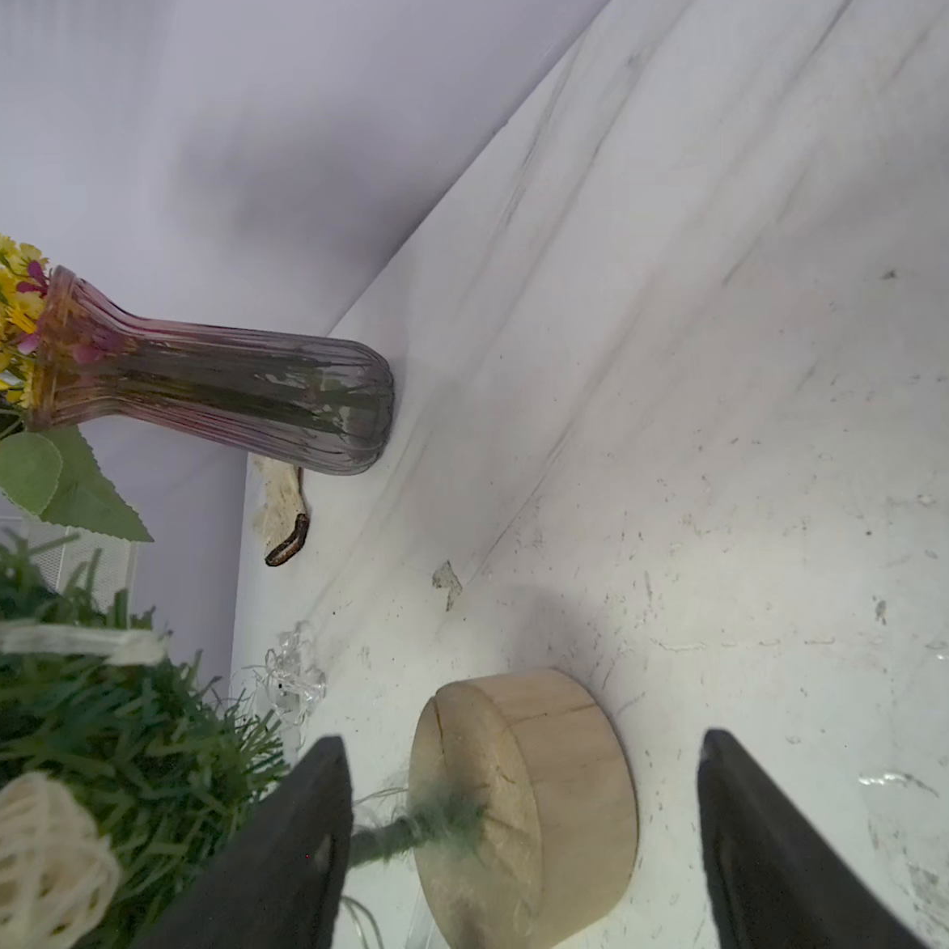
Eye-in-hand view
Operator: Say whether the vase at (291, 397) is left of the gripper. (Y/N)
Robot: Y
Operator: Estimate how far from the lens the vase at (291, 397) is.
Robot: about 0.390 meters
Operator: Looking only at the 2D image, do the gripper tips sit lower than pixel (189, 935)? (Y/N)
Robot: N
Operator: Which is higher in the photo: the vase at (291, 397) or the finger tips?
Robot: the vase at (291, 397)
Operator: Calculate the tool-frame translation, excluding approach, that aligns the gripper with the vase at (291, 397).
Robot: left: 0.164 meters, down: 0.054 meters
